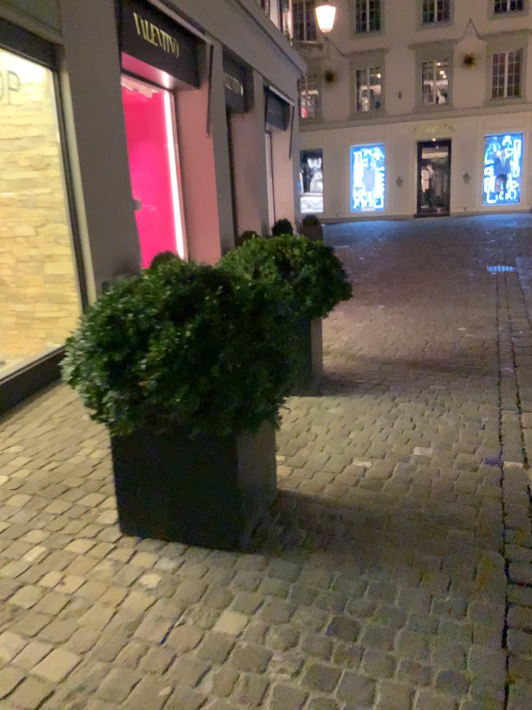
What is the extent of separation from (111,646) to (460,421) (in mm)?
2202

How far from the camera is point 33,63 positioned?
165 inches

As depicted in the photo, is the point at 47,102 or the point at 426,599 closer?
the point at 426,599

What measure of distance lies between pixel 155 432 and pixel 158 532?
402mm

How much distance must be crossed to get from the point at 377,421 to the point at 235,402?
1586 mm

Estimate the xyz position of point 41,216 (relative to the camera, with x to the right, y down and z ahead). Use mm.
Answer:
(-1745, -1022, 4633)

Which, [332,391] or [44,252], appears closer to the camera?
[332,391]

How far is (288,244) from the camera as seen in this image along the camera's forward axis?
144 inches

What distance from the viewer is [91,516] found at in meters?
2.40

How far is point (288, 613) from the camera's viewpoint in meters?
1.83

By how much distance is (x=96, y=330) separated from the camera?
1.96 m

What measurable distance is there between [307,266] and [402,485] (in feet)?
4.88

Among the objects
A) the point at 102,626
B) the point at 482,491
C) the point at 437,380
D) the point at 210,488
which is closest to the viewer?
the point at 102,626

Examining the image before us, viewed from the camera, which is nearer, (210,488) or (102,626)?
(102,626)

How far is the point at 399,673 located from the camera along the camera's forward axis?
1.59 m

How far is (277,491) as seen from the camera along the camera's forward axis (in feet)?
8.35

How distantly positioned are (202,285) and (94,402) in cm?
54

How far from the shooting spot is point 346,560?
209 cm

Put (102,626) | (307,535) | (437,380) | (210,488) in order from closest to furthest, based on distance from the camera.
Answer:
(102,626) < (210,488) < (307,535) < (437,380)

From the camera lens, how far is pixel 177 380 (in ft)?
6.09

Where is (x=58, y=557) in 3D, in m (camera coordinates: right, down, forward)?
(-0.75, 0.76, 2.14)

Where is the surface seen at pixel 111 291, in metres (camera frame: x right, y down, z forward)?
(-0.56, -0.20, 2.16)

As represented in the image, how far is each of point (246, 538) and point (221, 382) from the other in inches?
26.5
